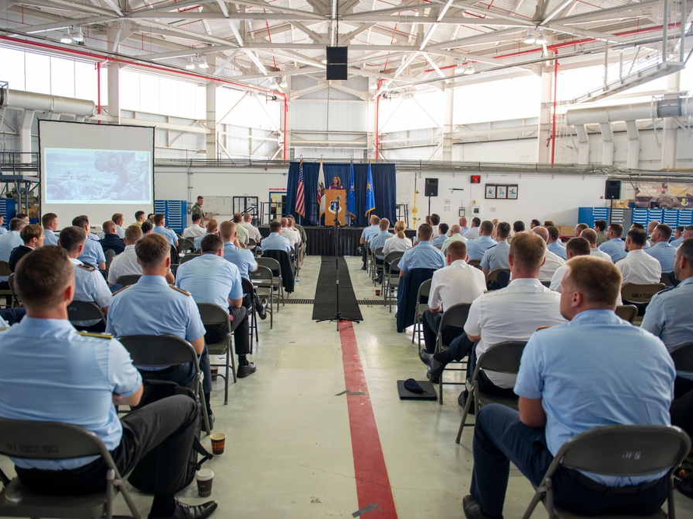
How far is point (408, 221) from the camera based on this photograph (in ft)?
59.4

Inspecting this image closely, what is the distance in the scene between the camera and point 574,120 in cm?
1912

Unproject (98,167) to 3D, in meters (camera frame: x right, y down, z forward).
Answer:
(-6.20, -2.30, 12.65)

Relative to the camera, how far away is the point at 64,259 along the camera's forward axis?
1829mm

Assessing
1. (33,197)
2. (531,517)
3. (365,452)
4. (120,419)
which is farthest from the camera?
(33,197)

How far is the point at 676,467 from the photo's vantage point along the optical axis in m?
1.88

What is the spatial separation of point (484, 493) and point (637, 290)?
12.0ft

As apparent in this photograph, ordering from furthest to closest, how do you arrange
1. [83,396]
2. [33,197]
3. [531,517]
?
[33,197] > [531,517] > [83,396]

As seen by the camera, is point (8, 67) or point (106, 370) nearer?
point (106, 370)

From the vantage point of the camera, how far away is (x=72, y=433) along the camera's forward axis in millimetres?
1691

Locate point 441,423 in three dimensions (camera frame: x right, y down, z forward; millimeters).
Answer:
(674, 1167, 3684)

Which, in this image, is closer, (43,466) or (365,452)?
(43,466)

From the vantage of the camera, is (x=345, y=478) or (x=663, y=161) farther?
(x=663, y=161)

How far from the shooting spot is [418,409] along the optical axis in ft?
12.9

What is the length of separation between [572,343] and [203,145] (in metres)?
25.2

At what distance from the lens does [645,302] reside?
5.27m

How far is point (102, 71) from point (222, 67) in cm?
534

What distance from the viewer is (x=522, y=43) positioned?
825 inches

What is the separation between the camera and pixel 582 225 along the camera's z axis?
28.4 ft

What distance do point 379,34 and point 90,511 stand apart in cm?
2275

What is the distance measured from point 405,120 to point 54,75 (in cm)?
1586

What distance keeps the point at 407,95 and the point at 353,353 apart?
2257cm

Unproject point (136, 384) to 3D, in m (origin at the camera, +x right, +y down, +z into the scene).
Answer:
(-0.81, 0.48, 1.95)
